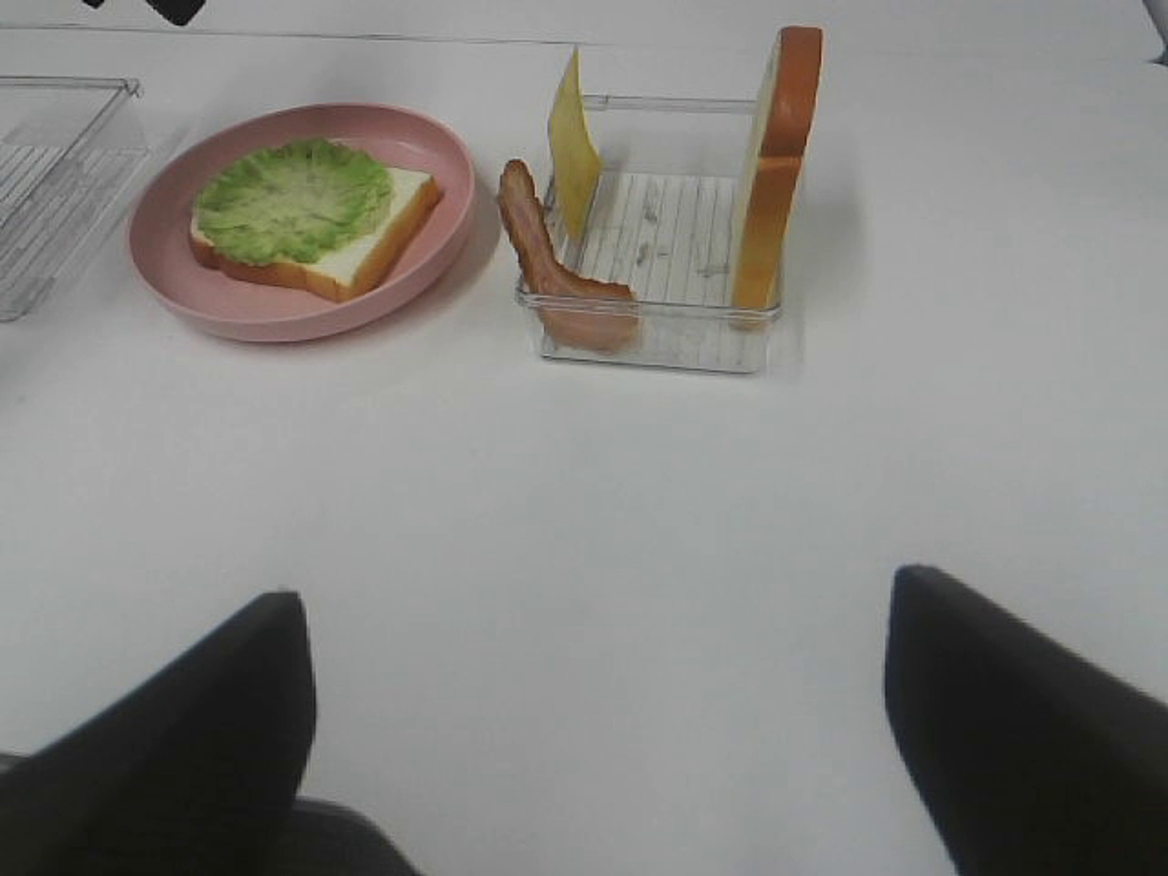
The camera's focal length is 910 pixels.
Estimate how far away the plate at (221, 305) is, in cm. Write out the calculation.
Physical size ≈ 20.2 cm
Opposite edges: (130, 222), (469, 222)
Apparent size = 469 - 130 = 339 px
Depth = focal length * physical size / apparent size = 910 * 20.2 / 339 = 54.2 cm
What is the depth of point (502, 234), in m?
0.56
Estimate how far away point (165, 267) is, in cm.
53.7
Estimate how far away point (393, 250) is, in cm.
53.5
